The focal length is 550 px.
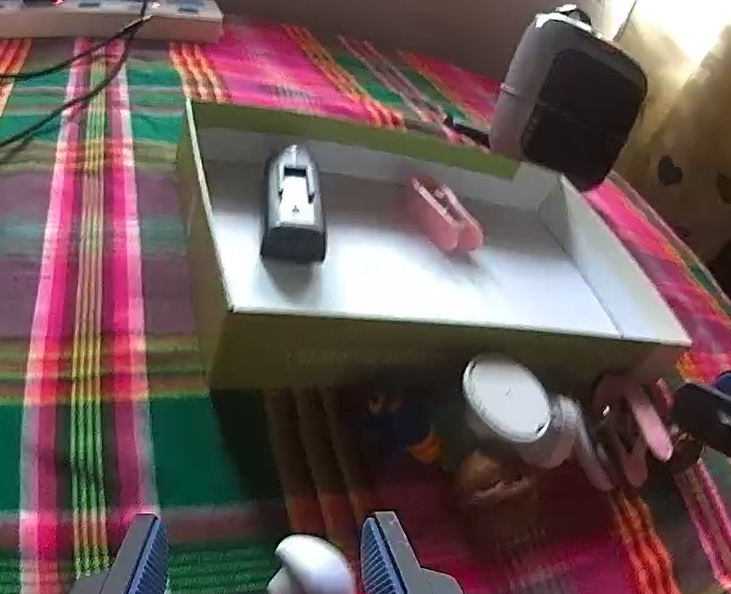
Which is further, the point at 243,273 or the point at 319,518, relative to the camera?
the point at 243,273

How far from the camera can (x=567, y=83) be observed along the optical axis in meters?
0.372

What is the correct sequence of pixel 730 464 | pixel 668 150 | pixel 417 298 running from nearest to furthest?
pixel 417 298
pixel 730 464
pixel 668 150

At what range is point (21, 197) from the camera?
8.02 inches

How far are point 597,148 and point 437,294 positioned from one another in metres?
0.256

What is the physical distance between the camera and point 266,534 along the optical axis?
0.457 feet

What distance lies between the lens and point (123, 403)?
152 millimetres

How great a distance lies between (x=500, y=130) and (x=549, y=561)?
1.072 ft

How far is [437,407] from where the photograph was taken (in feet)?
0.580

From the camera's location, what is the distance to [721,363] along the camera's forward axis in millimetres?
349

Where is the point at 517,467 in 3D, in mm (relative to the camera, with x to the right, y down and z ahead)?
(49, 51, 163)

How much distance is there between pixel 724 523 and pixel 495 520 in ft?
0.523

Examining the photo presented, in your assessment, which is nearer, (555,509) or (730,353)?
(555,509)

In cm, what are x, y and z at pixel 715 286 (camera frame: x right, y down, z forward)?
(35.5, -2.6, 47.1)

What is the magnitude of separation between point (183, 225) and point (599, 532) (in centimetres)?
21.1

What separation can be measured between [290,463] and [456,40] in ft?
2.287

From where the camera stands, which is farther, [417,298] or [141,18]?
[141,18]

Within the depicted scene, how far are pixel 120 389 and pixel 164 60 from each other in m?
0.303

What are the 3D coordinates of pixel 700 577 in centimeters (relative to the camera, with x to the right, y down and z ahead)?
(15.9, 11.4, 19.0)

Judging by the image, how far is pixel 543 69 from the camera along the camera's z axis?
14.51 inches

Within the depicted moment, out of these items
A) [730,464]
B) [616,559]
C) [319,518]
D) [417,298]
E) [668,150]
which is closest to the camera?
[319,518]

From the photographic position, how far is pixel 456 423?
17.4cm

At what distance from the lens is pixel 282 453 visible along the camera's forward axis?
16.1cm
